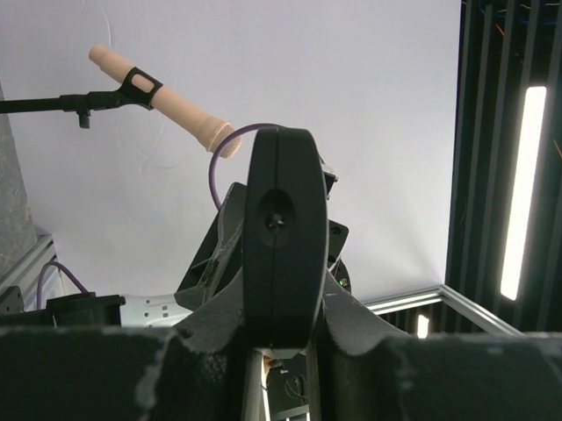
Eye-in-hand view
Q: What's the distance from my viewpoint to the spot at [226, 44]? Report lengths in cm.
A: 74.7 cm
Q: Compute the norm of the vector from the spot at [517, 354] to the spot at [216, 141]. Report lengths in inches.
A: 20.0 in
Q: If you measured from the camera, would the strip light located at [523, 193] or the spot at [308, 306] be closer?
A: the spot at [308, 306]
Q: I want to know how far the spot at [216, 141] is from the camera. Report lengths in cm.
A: 51.7 cm
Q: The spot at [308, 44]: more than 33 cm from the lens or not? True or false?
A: true
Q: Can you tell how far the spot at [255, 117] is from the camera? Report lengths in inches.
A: 31.3 in
